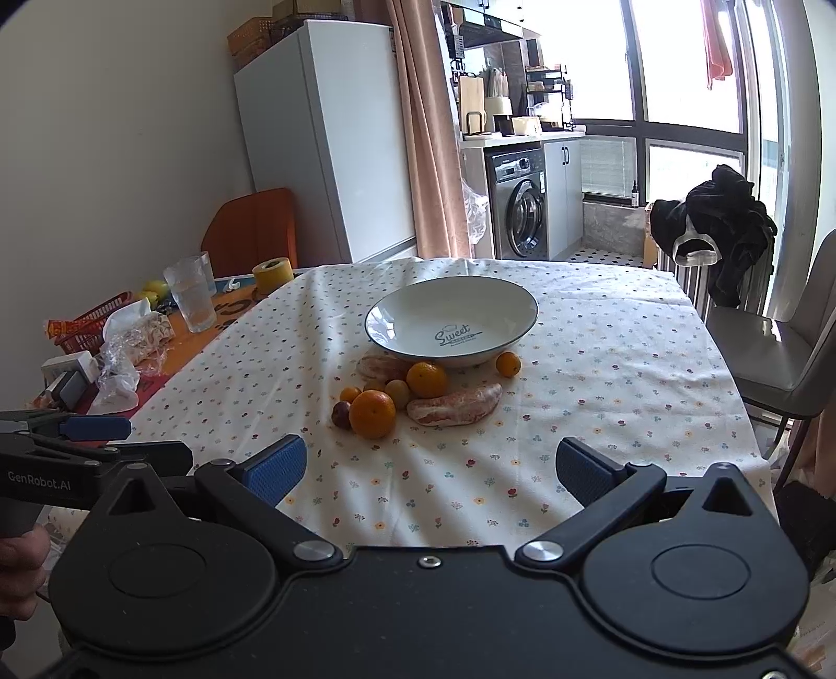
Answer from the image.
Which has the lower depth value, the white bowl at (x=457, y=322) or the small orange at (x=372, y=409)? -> small orange
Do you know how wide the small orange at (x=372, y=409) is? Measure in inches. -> 1.7
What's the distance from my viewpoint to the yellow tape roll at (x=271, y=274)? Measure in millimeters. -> 707
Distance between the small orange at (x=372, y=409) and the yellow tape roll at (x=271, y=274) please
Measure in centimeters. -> 49.3
